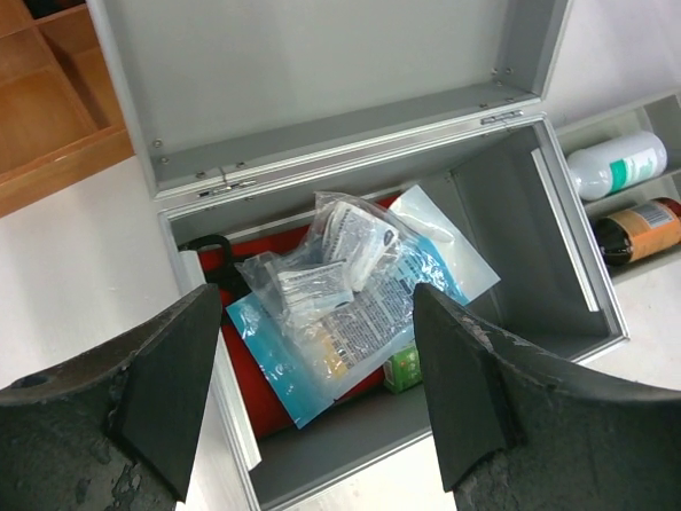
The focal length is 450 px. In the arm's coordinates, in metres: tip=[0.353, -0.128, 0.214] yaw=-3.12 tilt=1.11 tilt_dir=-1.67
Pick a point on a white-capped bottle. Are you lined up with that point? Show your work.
White-capped bottle: pixel (605, 167)
Where the gripper would land, going straight down: (260, 313)
Error right in the image ≈ 0.288 m
Error up in the image ≈ 0.122 m
Image right, in the arm's axes = (cos(yaw), sin(yaw)) = (cos(-3.12), sin(-3.12)) = (-1.000, -0.022)
Image up, in the arm's axes = (-sin(yaw), cos(yaw)) = (0.022, -1.000)
Move = error right * image right + error up * image up = 0.288 * (-1.000, -0.022) + 0.122 * (0.022, -1.000) = (-0.285, -0.128) m
Goal = tip + move = (0.353, -0.128) + (-0.285, -0.128) = (0.068, -0.256) m
Distance to move = sqrt((-0.285)^2 + (-0.128)^2) = 0.312 m
Lined up (within 0.02 m)? 0.312 >= 0.02, so no
